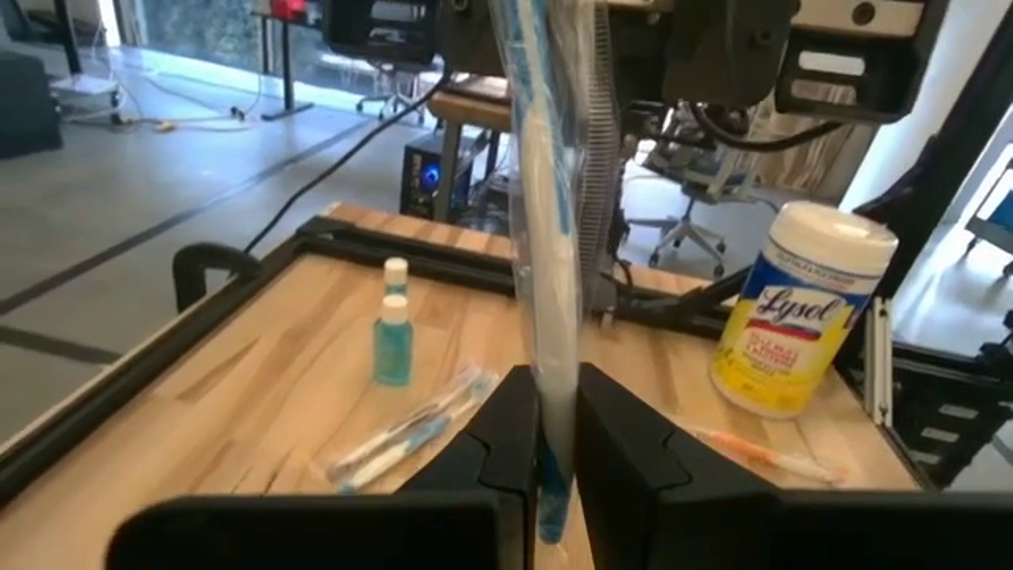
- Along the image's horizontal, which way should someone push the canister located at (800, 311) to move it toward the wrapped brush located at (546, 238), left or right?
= left
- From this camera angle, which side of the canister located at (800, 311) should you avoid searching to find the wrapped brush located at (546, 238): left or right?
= right
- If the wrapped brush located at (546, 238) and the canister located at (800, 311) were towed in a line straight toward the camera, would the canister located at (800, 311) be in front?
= no
